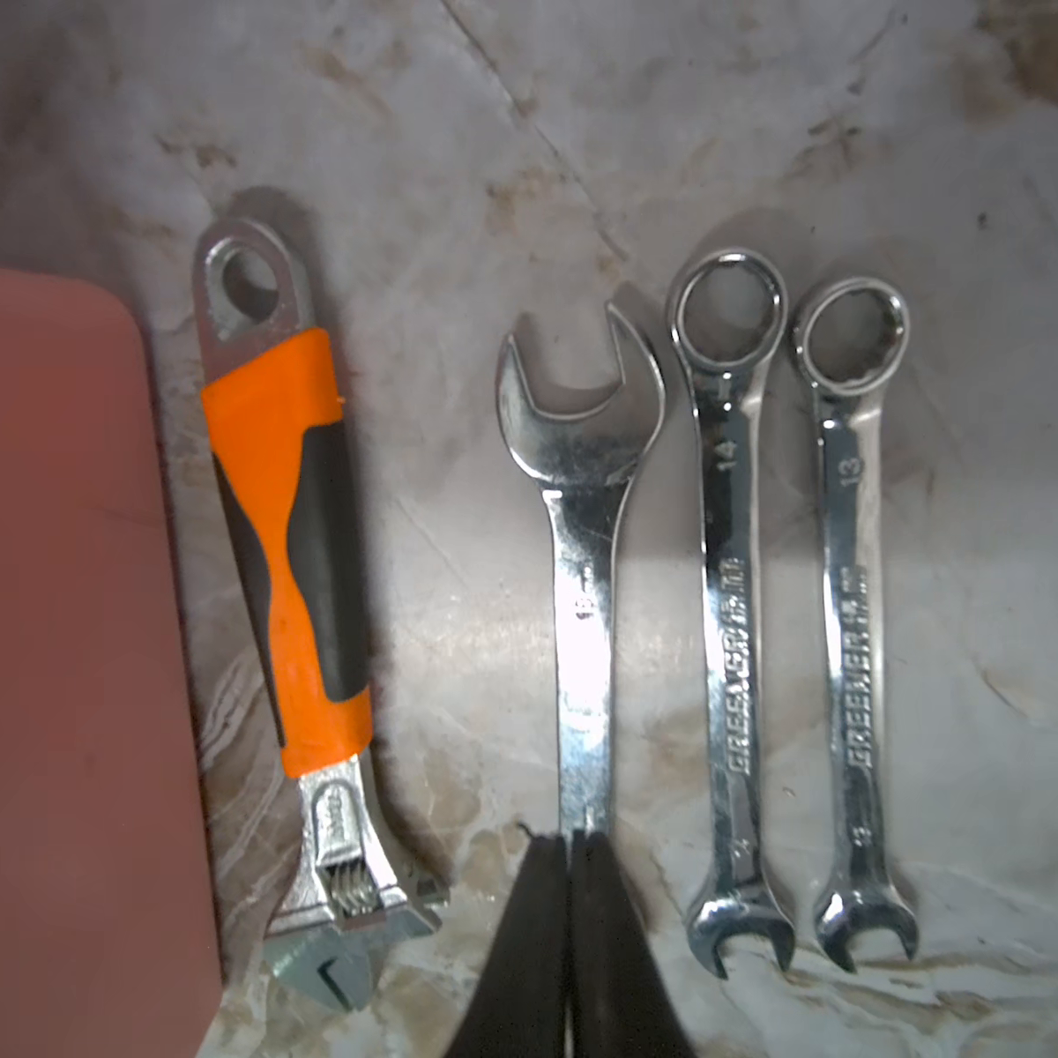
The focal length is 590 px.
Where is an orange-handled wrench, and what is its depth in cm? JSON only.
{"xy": [357, 897], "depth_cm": 16.5}
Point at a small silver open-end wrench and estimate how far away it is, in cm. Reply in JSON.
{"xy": [580, 453], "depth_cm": 13.1}
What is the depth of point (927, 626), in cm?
13.5
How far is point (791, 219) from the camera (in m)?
0.113
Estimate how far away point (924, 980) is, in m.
0.167
